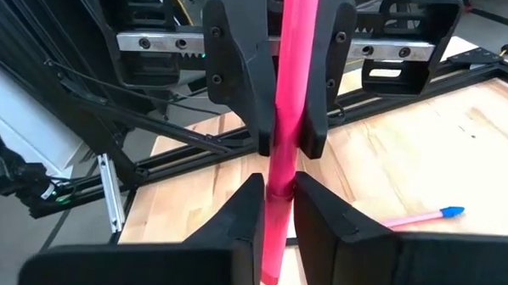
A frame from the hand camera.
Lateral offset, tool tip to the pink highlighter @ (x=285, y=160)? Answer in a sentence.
Laterally, the pink highlighter @ (x=285, y=160) lies away from the gripper tips by 2 millimetres to the right.
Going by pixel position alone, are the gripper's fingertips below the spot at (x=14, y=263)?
No.
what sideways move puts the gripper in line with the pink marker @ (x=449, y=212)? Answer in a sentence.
The TCP must translate sideways to align with the pink marker @ (x=449, y=212), by 230 millimetres to the right.
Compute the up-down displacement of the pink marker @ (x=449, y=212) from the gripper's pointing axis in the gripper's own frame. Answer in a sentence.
According to the wrist camera, the pink marker @ (x=449, y=212) sits relative to the claw's center line at 144 millimetres down.
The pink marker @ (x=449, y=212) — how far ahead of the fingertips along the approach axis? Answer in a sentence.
Ignoring sideways offset, the pink marker @ (x=449, y=212) is ahead of the fingertips along the tool axis by 178 millimetres.
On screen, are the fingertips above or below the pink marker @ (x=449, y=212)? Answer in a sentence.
In the picture, the fingertips are above the pink marker @ (x=449, y=212).
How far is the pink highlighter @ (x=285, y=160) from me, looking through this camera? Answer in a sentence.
Seen from the camera, the pink highlighter @ (x=285, y=160) lies at a depth of 95 millimetres.
